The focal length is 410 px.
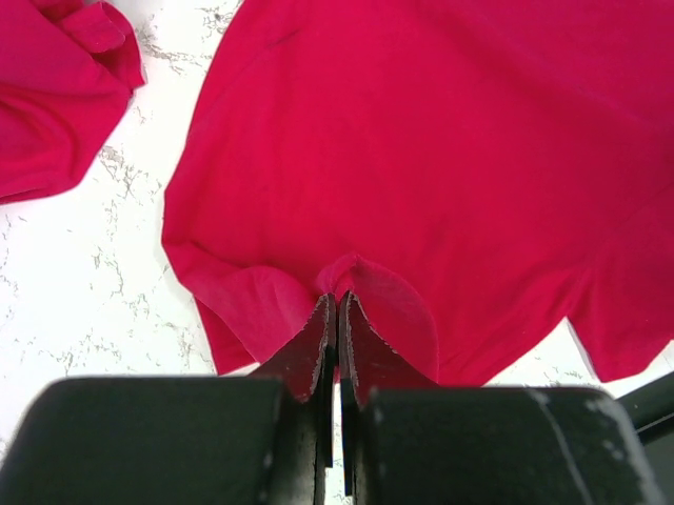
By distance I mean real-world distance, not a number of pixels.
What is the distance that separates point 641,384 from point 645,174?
0.525ft

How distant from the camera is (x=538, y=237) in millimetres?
317

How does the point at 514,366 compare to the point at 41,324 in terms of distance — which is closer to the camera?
the point at 514,366

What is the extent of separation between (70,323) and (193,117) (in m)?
0.203

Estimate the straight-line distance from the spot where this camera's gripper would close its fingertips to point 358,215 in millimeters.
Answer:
189

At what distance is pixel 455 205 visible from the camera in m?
0.327

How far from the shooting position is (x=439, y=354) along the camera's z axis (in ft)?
1.013

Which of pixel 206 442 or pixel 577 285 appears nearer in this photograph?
pixel 206 442

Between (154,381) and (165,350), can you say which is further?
(165,350)

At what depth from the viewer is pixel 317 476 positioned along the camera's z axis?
0.065 metres

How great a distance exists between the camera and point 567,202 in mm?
320

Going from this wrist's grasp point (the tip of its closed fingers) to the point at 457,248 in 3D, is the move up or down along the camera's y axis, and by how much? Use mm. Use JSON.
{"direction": "up", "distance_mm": 23}

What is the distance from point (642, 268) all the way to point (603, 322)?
5.1 centimetres

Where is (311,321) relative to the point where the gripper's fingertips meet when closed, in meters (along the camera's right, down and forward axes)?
(-0.007, 0.000, -0.034)

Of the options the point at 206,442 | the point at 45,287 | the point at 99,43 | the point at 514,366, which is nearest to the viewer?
the point at 206,442

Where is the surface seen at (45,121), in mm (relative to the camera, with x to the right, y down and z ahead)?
(-253, -113, 348)

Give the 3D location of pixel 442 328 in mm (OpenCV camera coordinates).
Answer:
(75, 56, 311)

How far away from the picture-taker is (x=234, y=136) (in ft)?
1.133

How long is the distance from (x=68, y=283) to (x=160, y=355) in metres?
0.104

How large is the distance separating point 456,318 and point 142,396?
29.9 cm

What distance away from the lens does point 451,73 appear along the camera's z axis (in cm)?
34.3

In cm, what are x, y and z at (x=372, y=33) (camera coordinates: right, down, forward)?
(2.5, -19.2, 35.5)

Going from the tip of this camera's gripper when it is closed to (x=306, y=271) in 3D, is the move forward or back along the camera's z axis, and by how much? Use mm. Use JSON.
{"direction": "forward", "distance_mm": 175}

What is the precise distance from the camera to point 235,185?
0.338 m

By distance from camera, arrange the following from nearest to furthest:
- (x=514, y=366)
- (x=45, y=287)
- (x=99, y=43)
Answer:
(x=514, y=366) < (x=99, y=43) < (x=45, y=287)

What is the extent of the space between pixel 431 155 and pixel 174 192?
0.211 meters

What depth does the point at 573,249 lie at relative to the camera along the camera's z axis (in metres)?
0.313
